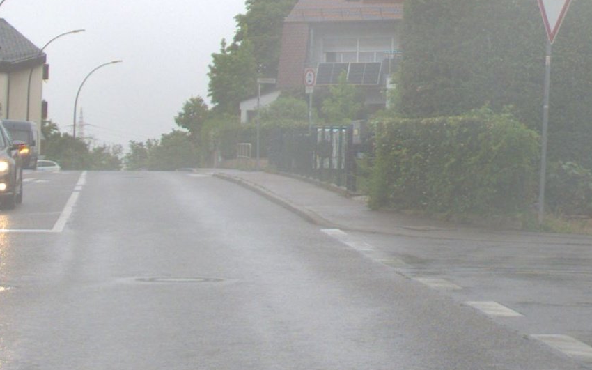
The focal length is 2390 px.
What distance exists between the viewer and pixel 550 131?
104ft

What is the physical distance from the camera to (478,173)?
107 ft

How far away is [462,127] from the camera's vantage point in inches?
1293

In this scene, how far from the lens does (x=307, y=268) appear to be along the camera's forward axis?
2410 centimetres

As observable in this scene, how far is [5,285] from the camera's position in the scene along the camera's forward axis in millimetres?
21177

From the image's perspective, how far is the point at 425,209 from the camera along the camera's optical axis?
111 ft

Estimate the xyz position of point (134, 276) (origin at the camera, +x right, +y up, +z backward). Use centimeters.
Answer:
(-150, -85, -2242)

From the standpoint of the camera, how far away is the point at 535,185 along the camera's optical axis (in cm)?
3181

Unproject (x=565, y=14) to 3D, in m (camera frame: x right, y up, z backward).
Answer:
(3.55, 2.24, -31.33)

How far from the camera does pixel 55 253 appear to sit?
25.4 metres

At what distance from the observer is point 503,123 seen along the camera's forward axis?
32198 mm

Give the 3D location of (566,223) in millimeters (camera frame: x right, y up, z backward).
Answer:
(3574, -508, -31436)
